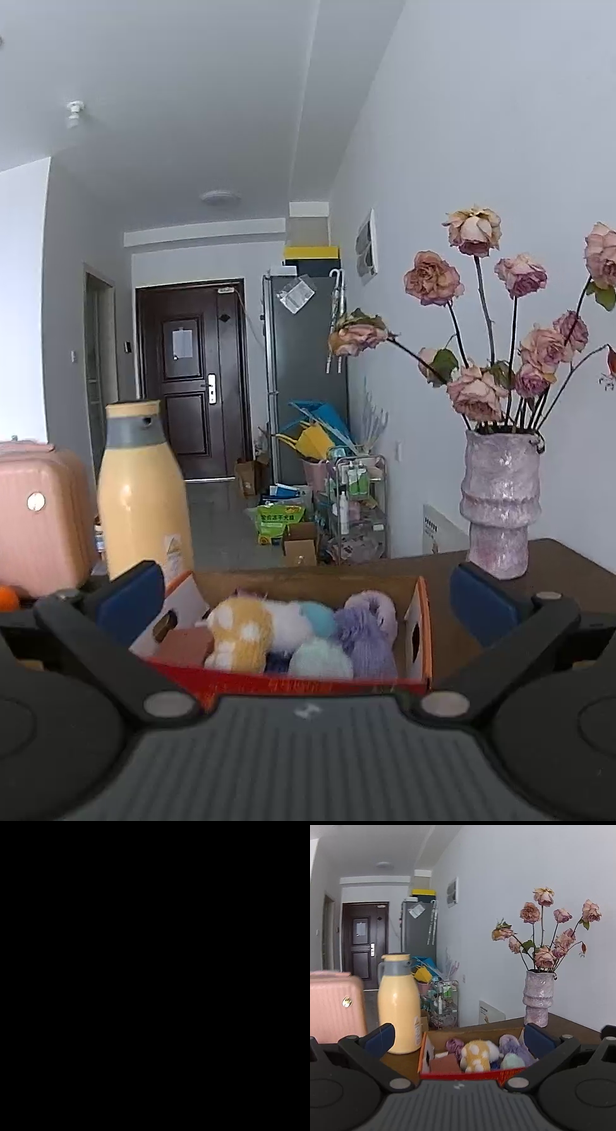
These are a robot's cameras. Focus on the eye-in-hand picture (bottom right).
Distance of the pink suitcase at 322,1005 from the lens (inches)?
approximately 19.3 inches

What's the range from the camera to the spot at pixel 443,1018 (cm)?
approximately 235.4 centimeters

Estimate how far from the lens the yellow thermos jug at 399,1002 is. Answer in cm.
approximately 57.9 centimeters

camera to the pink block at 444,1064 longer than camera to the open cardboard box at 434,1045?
no

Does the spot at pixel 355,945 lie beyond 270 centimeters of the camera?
yes

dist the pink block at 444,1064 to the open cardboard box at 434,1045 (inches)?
approximately 5.7 inches

